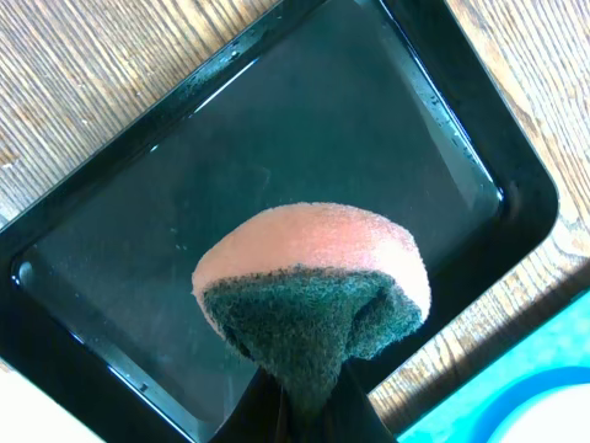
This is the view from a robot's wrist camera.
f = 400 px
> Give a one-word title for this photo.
Cleaning
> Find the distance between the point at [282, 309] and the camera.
About 7.7cm
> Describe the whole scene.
A black gripper at the bottom edge pinches a sponge with a pink part and a dark green part above a dark, shiny tray. The tray sits at an angle on a surface with a wood-grain pattern. In the bottom right corner there is a turquoise item with a blue and white rounded shape.
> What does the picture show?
A gripper holds a pink-and-green sponge over a dark rectangular tray on a wood-grain surface.
